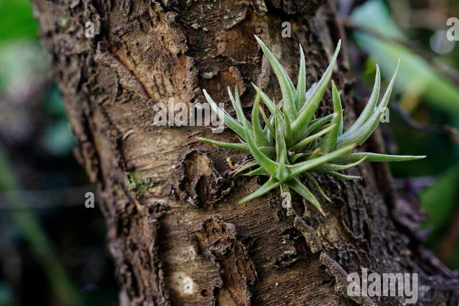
<question>Guess how far the small green sprout is from the lens. Use inches.</question>
<answer>The small green sprout sits about 8.9 in away.</answer>
<question>Guess how far the spot at (199, 21) is from the lens. Use inches.</question>
<answer>The spot at (199, 21) sits about 10.2 in away.</answer>
<question>Guess how far the spot at (134, 116) is from the lens. Use inches.</question>
<answer>The spot at (134, 116) sits about 10.6 in away.</answer>
<question>Guess how far the spot at (142, 3) is from the lens. Use inches.</question>
<answer>The spot at (142, 3) sits about 10.2 in away.</answer>
<question>Guess how far the spot at (77, 226) is from the lens. Use inches.</question>
<answer>The spot at (77, 226) sits about 25.2 in away.</answer>
